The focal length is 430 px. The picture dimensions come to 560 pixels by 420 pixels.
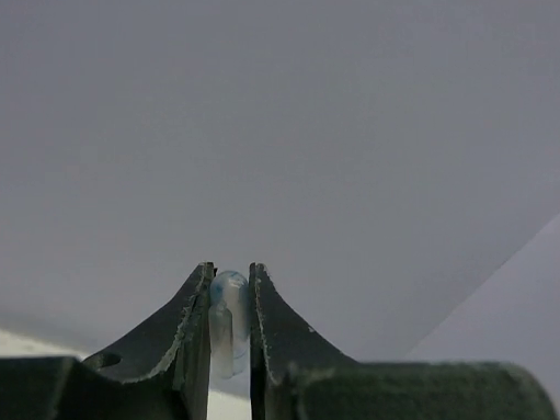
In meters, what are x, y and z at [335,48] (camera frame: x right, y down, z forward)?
(0.070, -0.204, 0.539)

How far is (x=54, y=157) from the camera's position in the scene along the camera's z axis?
19.90 inches

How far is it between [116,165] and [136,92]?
0.323 ft

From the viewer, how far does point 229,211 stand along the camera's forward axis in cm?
62.6

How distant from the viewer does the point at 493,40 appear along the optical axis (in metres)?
0.599

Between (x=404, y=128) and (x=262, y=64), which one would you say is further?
(x=404, y=128)

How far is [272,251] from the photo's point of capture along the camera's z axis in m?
0.693

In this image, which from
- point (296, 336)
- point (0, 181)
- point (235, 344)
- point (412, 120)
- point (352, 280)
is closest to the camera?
point (296, 336)

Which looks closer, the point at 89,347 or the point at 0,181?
the point at 0,181

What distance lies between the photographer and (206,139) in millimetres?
556

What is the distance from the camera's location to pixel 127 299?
65.4 cm

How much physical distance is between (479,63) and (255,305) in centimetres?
63.0

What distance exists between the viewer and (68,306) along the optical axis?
62.5 centimetres

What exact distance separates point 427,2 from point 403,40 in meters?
0.051

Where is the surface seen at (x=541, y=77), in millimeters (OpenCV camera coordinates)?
(402, -204, 663)

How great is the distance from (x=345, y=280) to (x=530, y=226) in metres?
0.399

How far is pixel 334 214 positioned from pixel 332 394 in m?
0.664

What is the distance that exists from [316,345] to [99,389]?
2.01 inches

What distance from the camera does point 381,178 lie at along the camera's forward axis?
2.230 feet

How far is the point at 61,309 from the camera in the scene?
62.5cm

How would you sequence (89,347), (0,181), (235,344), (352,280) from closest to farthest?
(235,344) → (0,181) → (89,347) → (352,280)

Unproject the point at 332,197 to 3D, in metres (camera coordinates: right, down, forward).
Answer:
(0.081, -0.019, 0.673)

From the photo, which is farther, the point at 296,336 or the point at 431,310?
the point at 431,310
